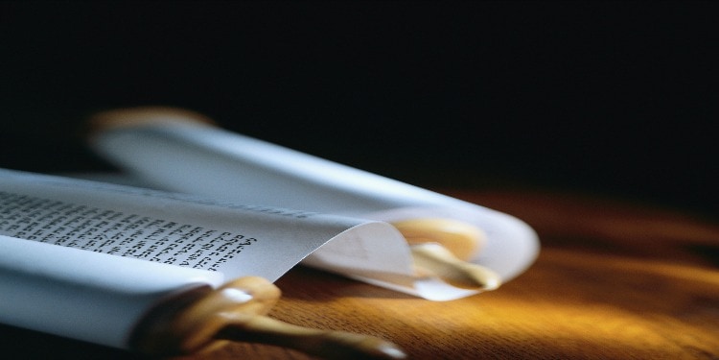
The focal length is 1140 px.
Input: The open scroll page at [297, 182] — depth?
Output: Its depth is about 23.2 in.
